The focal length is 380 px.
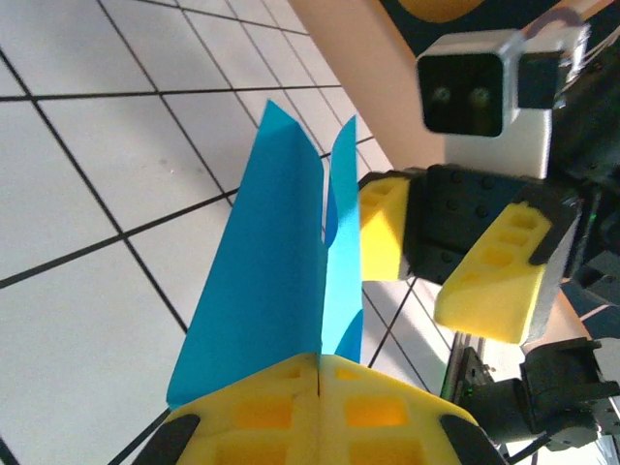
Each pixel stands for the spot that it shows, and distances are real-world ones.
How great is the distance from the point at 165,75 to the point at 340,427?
342 millimetres

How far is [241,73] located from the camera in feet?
1.388

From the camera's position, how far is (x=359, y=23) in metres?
0.655

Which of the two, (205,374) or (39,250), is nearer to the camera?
(205,374)

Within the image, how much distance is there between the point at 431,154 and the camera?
2.201 feet

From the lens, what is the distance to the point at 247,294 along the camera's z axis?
0.389 feet

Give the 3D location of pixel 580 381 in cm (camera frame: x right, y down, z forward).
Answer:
(25.4, 13.6, 35.3)

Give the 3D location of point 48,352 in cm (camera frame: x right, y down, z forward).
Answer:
(-12.4, 5.6, 18.1)

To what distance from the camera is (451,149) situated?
20.6 centimetres

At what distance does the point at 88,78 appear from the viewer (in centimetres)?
26.8

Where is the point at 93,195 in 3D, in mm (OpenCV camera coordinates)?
(-131, -24, 232)

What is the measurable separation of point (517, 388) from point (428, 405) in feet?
1.335

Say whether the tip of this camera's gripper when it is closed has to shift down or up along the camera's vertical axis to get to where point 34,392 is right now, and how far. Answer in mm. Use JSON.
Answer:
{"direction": "down", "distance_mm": 37}

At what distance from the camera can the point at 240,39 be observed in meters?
0.457

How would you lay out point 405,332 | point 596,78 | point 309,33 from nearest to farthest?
point 596,78
point 405,332
point 309,33

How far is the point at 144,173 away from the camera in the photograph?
0.876 ft

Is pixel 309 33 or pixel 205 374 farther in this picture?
pixel 309 33

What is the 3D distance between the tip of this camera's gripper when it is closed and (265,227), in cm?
4.7

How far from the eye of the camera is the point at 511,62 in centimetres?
16.0

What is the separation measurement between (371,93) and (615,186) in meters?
0.525

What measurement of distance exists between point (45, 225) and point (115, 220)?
0.127 ft

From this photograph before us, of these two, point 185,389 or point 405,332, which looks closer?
point 185,389

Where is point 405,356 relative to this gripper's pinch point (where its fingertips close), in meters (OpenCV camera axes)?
(0.102, 0.096, 0.313)

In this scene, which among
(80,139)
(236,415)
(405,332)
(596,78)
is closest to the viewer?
(236,415)

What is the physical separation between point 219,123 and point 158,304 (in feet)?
0.623

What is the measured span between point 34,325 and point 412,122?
0.626 meters

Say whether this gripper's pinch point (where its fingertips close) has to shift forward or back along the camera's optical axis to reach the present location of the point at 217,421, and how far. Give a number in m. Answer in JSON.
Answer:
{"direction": "back", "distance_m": 0.031}
